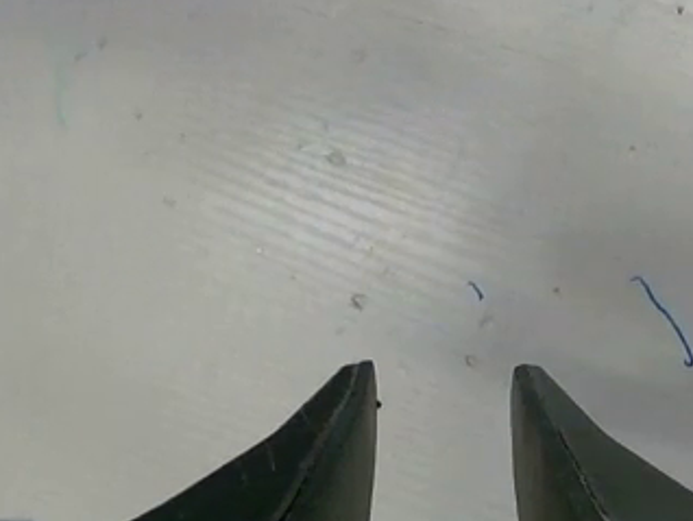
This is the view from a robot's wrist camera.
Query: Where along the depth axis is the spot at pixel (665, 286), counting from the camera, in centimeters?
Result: 18.4 centimeters
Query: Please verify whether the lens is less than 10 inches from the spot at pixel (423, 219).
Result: yes
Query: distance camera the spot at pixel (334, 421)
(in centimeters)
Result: 11.3 centimeters
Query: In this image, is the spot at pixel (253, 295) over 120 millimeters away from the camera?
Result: yes
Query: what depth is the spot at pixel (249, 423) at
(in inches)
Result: 9.3 inches
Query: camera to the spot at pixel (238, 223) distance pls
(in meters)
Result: 0.225 meters
